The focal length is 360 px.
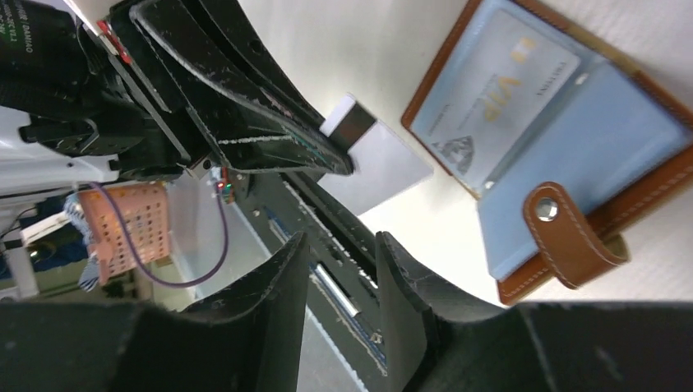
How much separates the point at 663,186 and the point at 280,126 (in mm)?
162

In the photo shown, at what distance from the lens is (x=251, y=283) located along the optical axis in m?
0.09

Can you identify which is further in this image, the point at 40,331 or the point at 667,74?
the point at 667,74

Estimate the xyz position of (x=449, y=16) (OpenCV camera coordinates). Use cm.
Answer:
(6.4, -11.1, 21.9)

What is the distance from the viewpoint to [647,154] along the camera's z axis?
122 mm

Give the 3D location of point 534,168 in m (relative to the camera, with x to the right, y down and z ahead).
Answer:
(0.092, -0.013, 0.173)

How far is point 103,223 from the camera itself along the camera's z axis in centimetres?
81.0

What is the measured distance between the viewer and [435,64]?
229mm

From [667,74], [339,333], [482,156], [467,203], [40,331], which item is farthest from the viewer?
[339,333]

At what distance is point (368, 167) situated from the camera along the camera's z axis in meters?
0.18

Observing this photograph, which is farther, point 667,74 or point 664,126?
point 667,74

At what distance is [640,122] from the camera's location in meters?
0.13

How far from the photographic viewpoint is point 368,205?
0.678ft

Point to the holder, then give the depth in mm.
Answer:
[573,154], 152 mm

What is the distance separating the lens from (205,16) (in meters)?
0.17

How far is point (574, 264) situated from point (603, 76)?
0.277 ft

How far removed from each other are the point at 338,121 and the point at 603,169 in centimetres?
11.2

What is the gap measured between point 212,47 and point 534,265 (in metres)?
0.18
